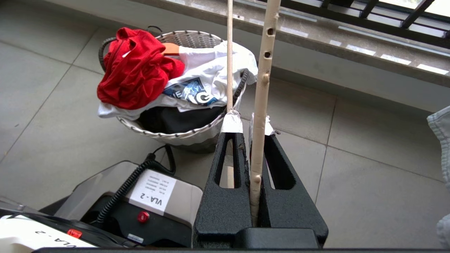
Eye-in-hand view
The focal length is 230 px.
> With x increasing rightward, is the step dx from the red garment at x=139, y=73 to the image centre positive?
yes
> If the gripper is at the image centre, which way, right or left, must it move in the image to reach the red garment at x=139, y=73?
left
